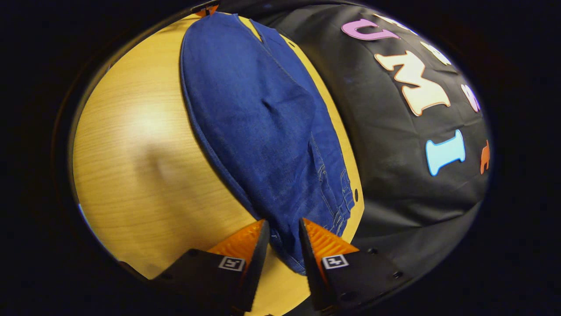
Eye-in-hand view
The real-world distance between the surface at (352,213) and the black cloth wall at (394,175) is approximately 30.1 centimeters.
In this photo, of the black cloth wall at (394,175) and the surface at (317,194), the one closer to the camera is the surface at (317,194).
The surface at (352,213) appears at a camera distance of 40.7 centimeters.
Out of the surface at (385,108) and the surface at (350,119), the one further from the camera is the surface at (350,119).
